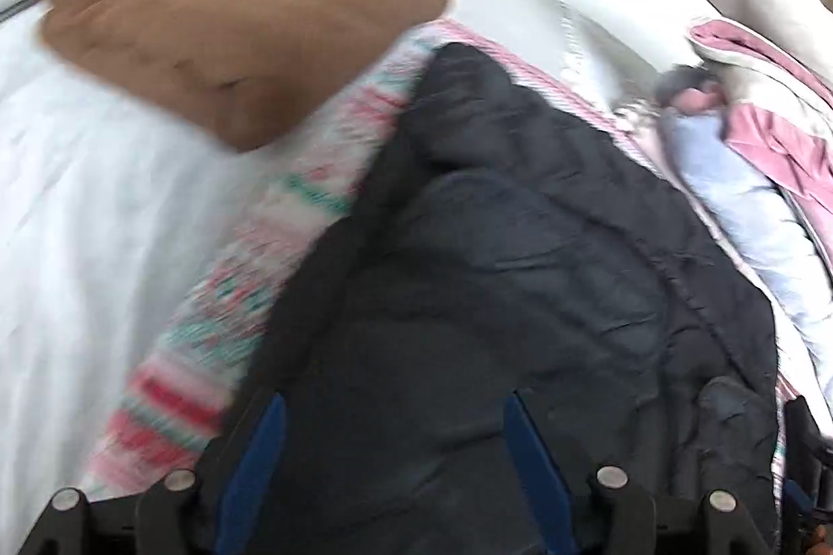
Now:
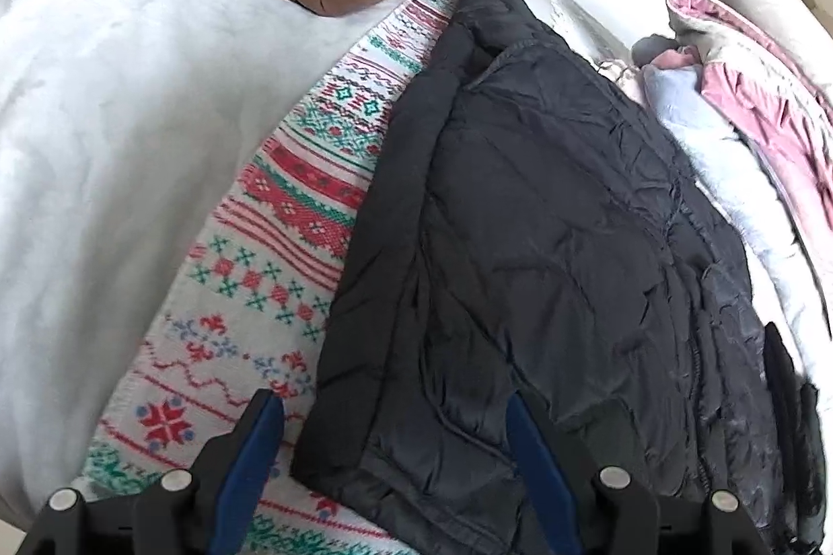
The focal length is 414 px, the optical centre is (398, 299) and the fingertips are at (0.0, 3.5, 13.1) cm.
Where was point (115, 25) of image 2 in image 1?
[24, 220]
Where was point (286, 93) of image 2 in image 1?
[170, 294]
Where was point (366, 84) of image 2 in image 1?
[261, 261]
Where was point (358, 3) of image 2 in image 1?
[271, 133]
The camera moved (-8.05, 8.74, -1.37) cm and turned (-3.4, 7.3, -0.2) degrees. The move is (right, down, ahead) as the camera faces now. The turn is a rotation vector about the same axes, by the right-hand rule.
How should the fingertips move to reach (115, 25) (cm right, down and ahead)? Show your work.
Same point in image 1: (24, 220)
Lens distortion: too large to triangulate
Estimated depth ≈ 13.8 cm
Right of the camera ≈ -14.5 cm
Down from the camera ≈ -14.0 cm
Offset = (right, down, depth) − fingertips = (-14.5, -14.0, 13.8) − (0.0, 3.5, 13.1) = (-14.5, -17.5, 0.7) cm
Would closing now pinch that exact spot? no
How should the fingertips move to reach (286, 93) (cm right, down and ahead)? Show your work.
Same point in image 1: (170, 294)
Lens distortion: too large to triangulate
Estimated depth ≈ 18.1 cm
Right of the camera ≈ -5.6 cm
Down from the camera ≈ -10.2 cm
Offset = (right, down, depth) − fingertips = (-5.6, -10.2, 18.1) − (0.0, 3.5, 13.1) = (-5.6, -13.7, 5.0) cm
Would closing now pinch that exact spot? no
